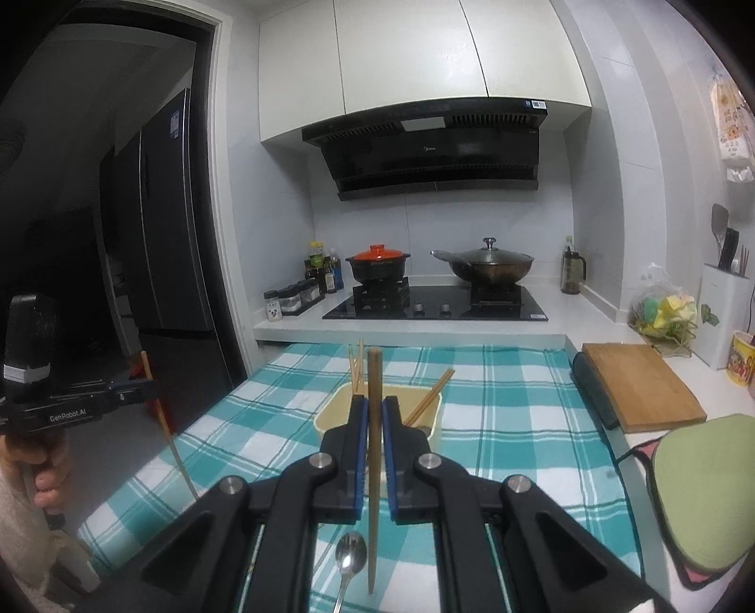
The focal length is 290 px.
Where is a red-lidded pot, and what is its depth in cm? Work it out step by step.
Position in the image: (378, 264)
Edges: (351, 266), (405, 260)
Size in pixels = sqrt((405 - 351)^2 + (266 - 260)^2) = 54 px
True size: about 20.2 cm
Distance from the camera = focal length * true size / size in pixels = 290 * 20.2 / 54 = 108.5 cm
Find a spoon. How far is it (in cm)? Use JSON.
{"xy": [352, 548], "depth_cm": 27.6}
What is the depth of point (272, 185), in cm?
105.5
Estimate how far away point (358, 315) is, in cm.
100.0
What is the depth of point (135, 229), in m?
1.026
